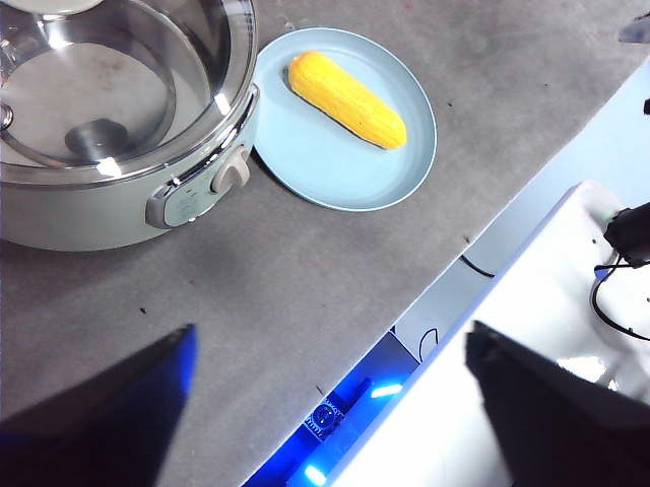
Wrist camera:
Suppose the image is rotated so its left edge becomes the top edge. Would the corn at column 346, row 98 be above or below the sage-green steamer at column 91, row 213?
Below
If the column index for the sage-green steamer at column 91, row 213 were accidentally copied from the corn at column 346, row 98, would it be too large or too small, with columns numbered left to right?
Too large
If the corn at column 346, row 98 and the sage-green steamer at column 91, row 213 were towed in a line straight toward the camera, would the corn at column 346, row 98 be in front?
No
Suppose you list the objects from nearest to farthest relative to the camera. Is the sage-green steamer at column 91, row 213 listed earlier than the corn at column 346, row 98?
Yes
